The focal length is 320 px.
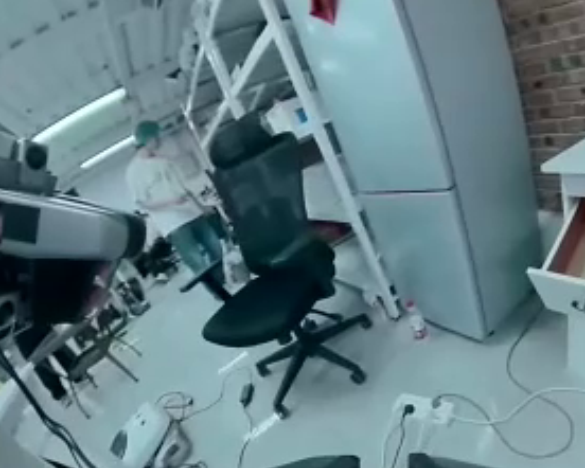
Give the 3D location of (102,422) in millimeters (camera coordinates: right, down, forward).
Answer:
(-1542, 1346, 2156)

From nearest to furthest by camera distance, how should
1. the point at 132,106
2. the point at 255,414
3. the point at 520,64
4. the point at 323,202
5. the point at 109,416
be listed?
1. the point at 520,64
2. the point at 255,414
3. the point at 323,202
4. the point at 109,416
5. the point at 132,106

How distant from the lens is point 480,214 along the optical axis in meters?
1.033

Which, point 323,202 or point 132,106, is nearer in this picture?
point 323,202

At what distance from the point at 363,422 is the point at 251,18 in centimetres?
244.7

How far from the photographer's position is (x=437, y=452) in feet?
2.727

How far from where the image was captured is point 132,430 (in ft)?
4.643

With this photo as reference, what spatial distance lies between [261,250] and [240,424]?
87.0cm

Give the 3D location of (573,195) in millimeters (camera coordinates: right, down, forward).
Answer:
(693, -131, 623)

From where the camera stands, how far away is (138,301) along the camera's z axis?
440.9 centimetres

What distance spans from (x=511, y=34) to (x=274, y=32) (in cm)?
97.5

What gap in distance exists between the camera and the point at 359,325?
172.9 cm

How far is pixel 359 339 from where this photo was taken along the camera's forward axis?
5.280 ft

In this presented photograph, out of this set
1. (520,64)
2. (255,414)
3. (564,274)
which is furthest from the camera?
(255,414)

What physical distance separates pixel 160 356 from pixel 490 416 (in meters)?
2.653

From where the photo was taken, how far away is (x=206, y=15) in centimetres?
210.1

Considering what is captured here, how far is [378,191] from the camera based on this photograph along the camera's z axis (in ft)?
4.314

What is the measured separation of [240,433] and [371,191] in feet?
4.213

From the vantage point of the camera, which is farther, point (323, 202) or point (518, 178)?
point (323, 202)

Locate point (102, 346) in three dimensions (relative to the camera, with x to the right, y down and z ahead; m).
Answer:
(-1.659, 0.877, 2.583)

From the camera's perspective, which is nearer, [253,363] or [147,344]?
[253,363]

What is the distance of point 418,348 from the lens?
4.344 feet

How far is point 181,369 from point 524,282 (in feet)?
7.650
